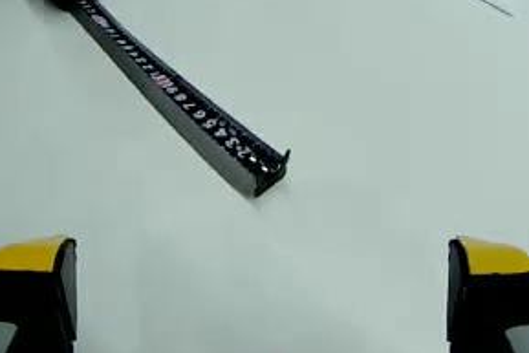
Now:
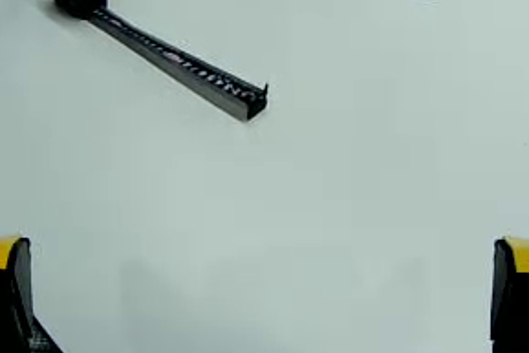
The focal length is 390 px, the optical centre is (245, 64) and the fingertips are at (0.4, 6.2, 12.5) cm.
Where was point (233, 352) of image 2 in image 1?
out of view
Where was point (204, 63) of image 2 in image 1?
[204, 98]
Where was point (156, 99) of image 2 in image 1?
[142, 143]
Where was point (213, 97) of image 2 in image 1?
[212, 156]
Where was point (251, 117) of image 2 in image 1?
[261, 193]
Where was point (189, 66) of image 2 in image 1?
[183, 101]
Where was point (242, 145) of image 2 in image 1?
[246, 232]
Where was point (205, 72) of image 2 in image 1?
[204, 113]
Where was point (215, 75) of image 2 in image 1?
[216, 121]
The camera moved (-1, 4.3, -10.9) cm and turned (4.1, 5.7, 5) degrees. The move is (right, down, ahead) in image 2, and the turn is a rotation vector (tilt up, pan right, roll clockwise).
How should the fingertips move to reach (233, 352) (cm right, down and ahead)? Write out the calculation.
In image 1: out of view, so can't triangulate
Depth ≈ 17.1 cm
Right of the camera ≈ -0.7 cm
Down from the camera ≈ 15.8 cm
Offset = (right, down, depth) − fingertips = (-0.7, 15.8, 17.1) − (0.4, 6.2, 12.5) = (-1.1, 9.6, 4.6) cm
Would closing now pinch that exact spot? no
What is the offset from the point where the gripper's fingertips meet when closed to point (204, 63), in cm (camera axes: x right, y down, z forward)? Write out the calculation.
In image 1: (204, 98)
Lens distortion: small
With the camera's turn undone = (204, 98) rotated by (-4.1, -5.7, -5) degrees = (168, 132)
Disparity in y = 132 − 63 = 69 px
Pixels from centre = 132 − 64 = 68 px
Depth = (focal length × move down − pixels from centre × move ahead) ÷ disparity = (390 × 4.3 − 68 × (-10.9)) ÷ 69 = (1677 − (-741.2)) ÷ 69 = 2418.2 ÷ 69 = 35.0 cm
Right of the camera = (x − centre x) × depth ÷ focal length = (204 − 245) × 35.0 ÷ 390 = -3.7 cm
Down from the camera = (y − centre y) × depth ÷ focal length = (63 − 64) × 35.0 ÷ 390 = -0.1 cm
Offset = (right, down, depth) − fingertips = (-3.7, -0.1, 35.0) − (0.4, 6.2, 12.5) = (-4.1, -6.3, 22.5) cm
Would closing now pinch that exact spot? no
